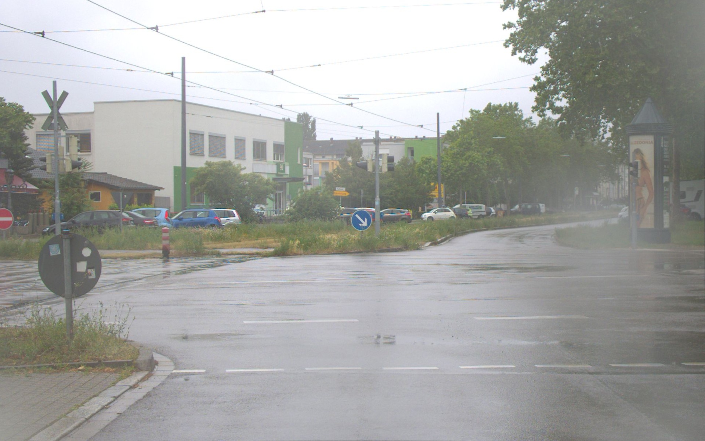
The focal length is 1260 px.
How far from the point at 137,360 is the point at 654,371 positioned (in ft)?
15.1

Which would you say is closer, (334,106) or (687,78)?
(334,106)

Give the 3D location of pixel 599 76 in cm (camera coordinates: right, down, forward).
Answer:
(967, -538, 4879)

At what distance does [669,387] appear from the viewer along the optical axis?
407 inches

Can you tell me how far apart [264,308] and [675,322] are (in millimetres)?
5591

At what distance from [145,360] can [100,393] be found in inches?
50.0

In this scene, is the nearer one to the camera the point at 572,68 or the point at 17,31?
the point at 17,31

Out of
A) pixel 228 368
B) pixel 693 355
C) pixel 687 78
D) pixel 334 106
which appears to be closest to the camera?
pixel 228 368

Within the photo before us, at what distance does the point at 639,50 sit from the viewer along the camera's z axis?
4952 centimetres

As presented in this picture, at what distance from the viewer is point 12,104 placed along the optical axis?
69.8 metres

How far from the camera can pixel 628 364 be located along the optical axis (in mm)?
11754

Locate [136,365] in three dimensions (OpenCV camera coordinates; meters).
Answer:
(-1.83, 1.27, 10.79)

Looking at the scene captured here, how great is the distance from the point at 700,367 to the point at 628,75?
127ft

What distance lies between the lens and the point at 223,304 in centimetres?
1812

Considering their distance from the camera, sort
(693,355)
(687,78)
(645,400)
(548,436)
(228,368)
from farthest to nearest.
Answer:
1. (687,78)
2. (693,355)
3. (228,368)
4. (645,400)
5. (548,436)

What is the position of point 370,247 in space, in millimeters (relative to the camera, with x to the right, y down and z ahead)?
(563, 875, 35314)

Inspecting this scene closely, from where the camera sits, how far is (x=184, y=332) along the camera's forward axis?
47.5ft

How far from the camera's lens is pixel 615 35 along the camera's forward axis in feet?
161

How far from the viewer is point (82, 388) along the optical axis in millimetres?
9883

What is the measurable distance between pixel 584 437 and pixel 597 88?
162ft

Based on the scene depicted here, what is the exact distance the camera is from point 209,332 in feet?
47.2

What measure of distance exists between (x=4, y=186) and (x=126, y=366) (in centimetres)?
5537

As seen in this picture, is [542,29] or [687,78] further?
[542,29]
